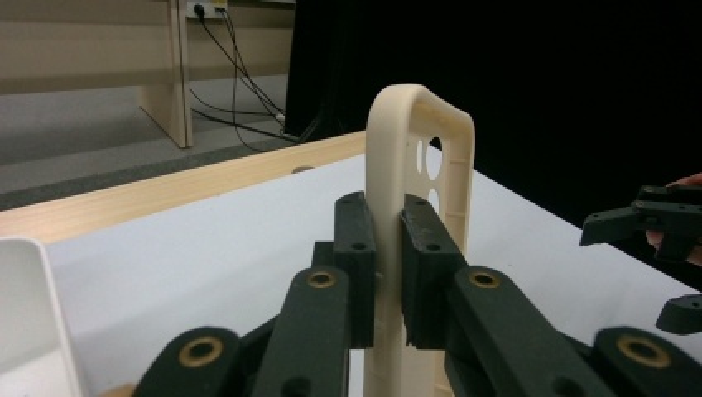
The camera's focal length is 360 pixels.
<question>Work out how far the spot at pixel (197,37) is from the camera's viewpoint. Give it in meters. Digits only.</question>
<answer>1.397</answer>
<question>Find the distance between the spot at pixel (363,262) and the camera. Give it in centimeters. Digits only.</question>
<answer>7.8</answer>
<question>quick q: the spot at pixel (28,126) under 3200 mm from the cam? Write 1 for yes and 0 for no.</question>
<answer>1</answer>
